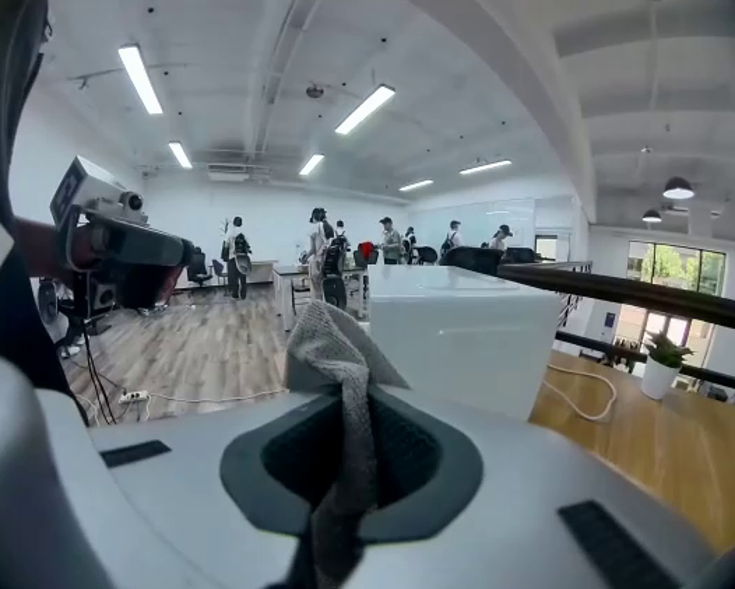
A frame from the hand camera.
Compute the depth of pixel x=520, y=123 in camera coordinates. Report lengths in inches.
98.8 in
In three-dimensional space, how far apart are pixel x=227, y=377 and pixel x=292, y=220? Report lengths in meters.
4.177 m
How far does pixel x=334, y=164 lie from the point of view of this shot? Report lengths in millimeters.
4855 mm
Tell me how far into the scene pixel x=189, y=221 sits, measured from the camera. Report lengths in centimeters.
373.8 cm
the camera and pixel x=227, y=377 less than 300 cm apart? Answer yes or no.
Yes
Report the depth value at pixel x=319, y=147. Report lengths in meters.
4.007 m
